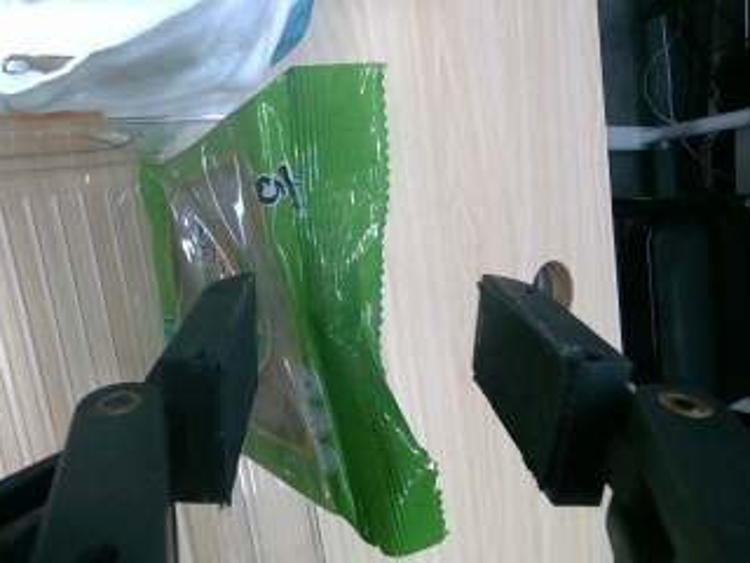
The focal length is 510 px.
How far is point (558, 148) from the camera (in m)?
0.373
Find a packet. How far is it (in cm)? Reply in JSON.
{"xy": [266, 200], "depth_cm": 11.7}
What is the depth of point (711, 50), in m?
1.542
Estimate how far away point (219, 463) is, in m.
0.075
